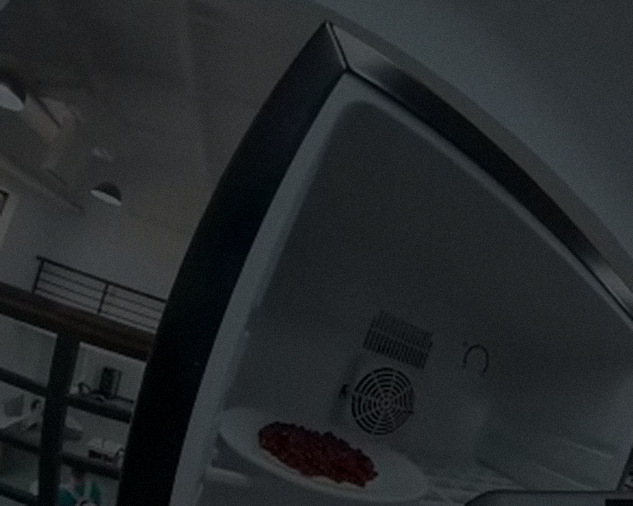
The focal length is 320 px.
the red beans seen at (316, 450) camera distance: 8 inches
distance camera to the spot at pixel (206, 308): 5 inches
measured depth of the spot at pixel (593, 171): 53 inches
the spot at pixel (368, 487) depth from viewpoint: 6 inches
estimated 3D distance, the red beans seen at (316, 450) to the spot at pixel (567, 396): 12 inches
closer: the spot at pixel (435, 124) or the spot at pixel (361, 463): the spot at pixel (435, 124)
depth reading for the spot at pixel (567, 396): 11 inches
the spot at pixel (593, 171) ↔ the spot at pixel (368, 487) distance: 75 inches
